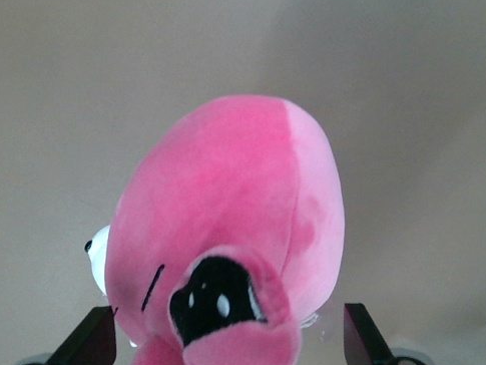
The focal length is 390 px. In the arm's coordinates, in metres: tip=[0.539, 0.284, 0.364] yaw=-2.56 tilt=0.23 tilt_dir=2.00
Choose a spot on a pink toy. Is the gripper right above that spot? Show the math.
Pink toy: at (226, 238)
Spot straight below the gripper: (229, 310)
Gap right in the picture: about -0.001 m
Gap up in the picture: about 0.028 m
Picture right, in the arm's axes = (cos(yaw), sin(yaw)) = (cos(-2.56), sin(-2.56)) = (-0.836, -0.549)
Picture up, in the arm's axes = (-sin(yaw), cos(yaw)) = (0.549, -0.836)
Move = gap right * picture right + gap up * picture up = -0.001 * (-0.836, -0.549) + 0.028 * (0.549, -0.836) = (0.016, -0.023) m
Target = tip + move = (0.539, 0.284) + (0.016, -0.023) = (0.555, 0.261) m
Distance to move = sqrt(0.016^2 + (-0.023)^2) = 0.028 m
Lined up (within 0.02 m)? 0.028 >= 0.02, so no
